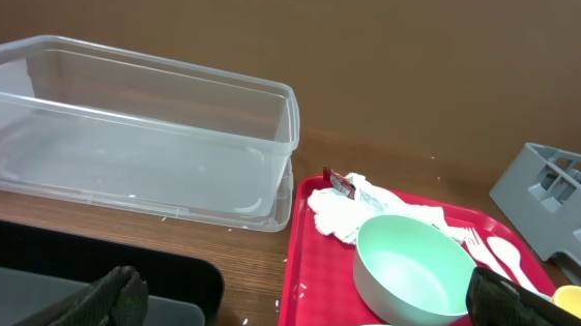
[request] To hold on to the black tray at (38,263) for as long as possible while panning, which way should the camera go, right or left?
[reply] left
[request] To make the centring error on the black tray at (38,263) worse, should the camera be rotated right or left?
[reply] right
